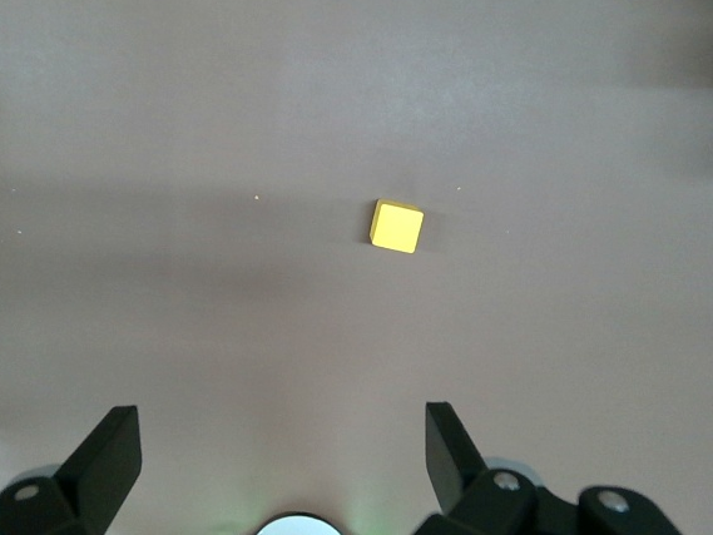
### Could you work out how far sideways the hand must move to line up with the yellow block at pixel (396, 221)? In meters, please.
Right by 0.107 meters.

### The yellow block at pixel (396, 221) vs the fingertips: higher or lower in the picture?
Higher.

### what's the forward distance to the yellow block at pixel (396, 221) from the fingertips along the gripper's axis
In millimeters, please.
396 millimeters.

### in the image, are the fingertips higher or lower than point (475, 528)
Higher.

